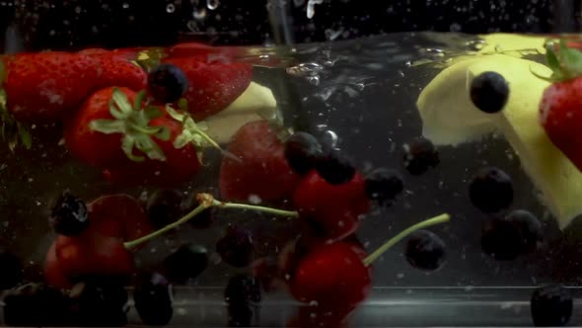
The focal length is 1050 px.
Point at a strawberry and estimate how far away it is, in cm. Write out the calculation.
Pixel: (132, 133)
Endpoints: (69, 122), (199, 155)
Apparent size = sqrt((199 - 69)^2 + (155 - 122)^2) = 134 px
Actual size ≈ 4.0 cm
Depth = focal length * actual size / apparent size = 1050 * 4.0 / 134 = 31.3 cm
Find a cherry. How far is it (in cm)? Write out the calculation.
Pixel: (342, 272)
Endpoints: (293, 295), (449, 216)
Apparent size = sqrt((449 - 293)^2 + (295 - 216)^2) = 175 px
Actual size ≈ 5.0 cm
Depth = focal length * actual size / apparent size = 1050 * 5.0 / 175 = 30.0 cm
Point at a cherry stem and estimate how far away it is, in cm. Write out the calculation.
Pixel: (198, 209)
Endpoints: (123, 243), (295, 211)
Apparent size = sqrt((295 - 123)^2 + (243 - 211)^2) = 175 px
Actual size ≈ 5.1 cm
Depth = focal length * actual size / apparent size = 1050 * 5.1 / 175 = 30.6 cm
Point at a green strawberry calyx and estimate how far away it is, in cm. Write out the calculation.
Pixel: (134, 126)
Endpoints: (109, 102), (165, 157)
Apparent size = sqrt((165 - 109)^2 + (157 - 102)^2) = 78 px
Actual size ≈ 2.3 cm
Depth = focal length * actual size / apparent size = 1050 * 2.3 / 78 = 31.0 cm
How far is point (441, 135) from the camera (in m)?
0.320
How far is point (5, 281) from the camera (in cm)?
32.4
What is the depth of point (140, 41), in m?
0.364
